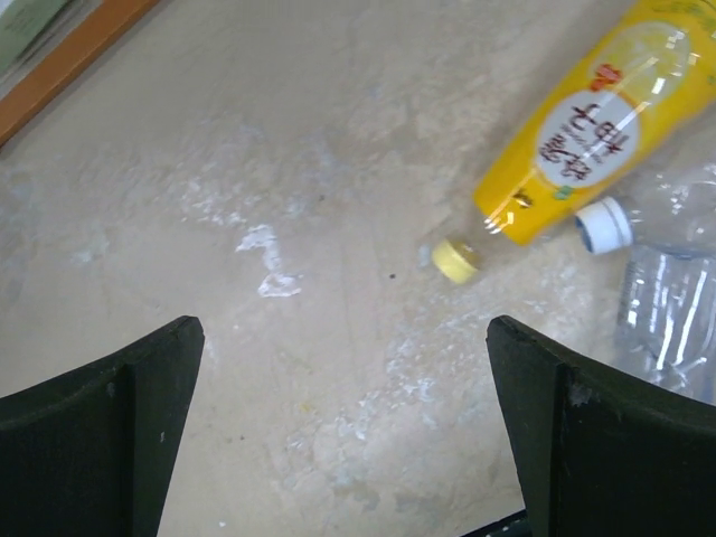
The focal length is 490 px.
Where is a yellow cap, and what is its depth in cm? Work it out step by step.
Location: (453, 256)
Edge pixels: (439, 243), (472, 277)
Size in the image = sqrt((472 - 439)^2 + (277 - 243)^2) = 47 px
Actual size ≈ 3.0 cm
Depth = focal length * actual size / size in the image = 490 * 3.0 / 47 = 31.3 cm
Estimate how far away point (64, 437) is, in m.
0.079
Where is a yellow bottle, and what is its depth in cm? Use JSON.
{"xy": [684, 45], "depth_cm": 23.2}
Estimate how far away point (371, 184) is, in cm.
34.2
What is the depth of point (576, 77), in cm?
26.1
